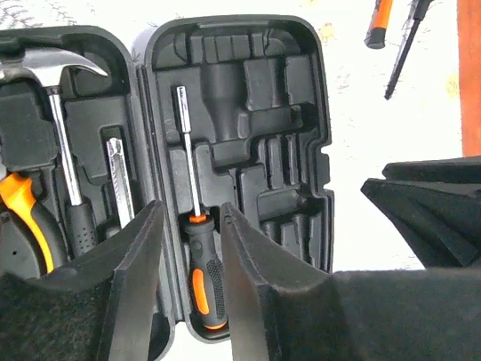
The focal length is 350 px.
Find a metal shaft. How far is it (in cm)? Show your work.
Position in the image: (70, 178)
Endpoints: (52, 93), (76, 204)
Size in pixels = sqrt((76 - 52)**2 + (204 - 93)**2) = 114 px
Physical size ~ 7.5 cm
Distance = focal length * physical size / size in pixels = 350 * 7.5 / 114 = 23.0 cm
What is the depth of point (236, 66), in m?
0.266
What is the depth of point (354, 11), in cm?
31.6
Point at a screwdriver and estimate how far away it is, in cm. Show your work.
Position in the image: (207, 270)
Endpoints: (182, 86), (213, 330)
Size in pixels = sqrt((213 - 182)**2 + (330 - 86)**2) = 246 px
Physical size ~ 19.7 cm
Distance = focal length * physical size / size in pixels = 350 * 19.7 / 246 = 28.0 cm
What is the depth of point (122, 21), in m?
0.251
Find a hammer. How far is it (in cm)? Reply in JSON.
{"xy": [41, 64], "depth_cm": 21.5}
